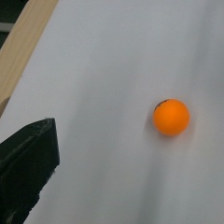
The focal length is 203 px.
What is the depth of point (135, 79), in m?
0.274
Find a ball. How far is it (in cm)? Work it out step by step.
Pixel: (172, 116)
Opposite edges: (152, 117), (190, 117)
Size in pixels = 190 - 152 = 38 px
Real size: about 3.9 cm
Distance = focal length * real size / size in pixels = 203 * 3.9 / 38 = 20.8 cm
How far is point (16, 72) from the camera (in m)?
0.345
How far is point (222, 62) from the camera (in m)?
0.261
